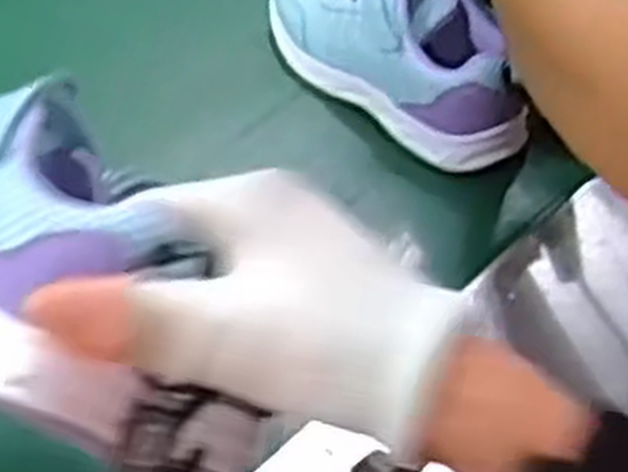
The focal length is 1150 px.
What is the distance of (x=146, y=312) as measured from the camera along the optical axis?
32.2 centimetres

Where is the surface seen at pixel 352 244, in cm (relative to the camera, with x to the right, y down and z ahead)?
(1.1, 0.2, 34.2)

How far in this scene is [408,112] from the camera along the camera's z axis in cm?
69.0

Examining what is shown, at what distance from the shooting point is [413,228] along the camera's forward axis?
65.2 centimetres

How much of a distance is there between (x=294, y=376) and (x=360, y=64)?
0.410 m

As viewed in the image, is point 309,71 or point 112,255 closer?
point 112,255

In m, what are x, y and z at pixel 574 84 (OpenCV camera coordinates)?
(0.110, -0.064, 0.499)

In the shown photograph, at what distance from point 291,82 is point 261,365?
1.557 feet

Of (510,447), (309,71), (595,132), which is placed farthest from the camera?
(309,71)

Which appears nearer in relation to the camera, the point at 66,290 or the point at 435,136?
the point at 66,290

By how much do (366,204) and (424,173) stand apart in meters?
0.052

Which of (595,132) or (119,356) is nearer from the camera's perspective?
(119,356)

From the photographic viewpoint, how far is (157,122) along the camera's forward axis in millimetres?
708

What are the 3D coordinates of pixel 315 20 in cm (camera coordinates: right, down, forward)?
(0.1, -13.8, 73.7)

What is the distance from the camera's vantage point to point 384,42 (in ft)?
2.271

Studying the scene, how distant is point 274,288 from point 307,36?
1.440 ft

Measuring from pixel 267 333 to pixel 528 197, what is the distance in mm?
403

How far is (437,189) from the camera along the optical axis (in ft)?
2.254

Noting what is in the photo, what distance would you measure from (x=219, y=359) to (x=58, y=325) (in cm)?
4.7

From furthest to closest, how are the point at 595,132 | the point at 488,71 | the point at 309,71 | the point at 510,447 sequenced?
the point at 309,71, the point at 488,71, the point at 595,132, the point at 510,447

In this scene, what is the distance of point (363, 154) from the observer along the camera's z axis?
27.78 inches

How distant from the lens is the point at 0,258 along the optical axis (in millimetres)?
339

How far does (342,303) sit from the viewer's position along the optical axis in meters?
0.324
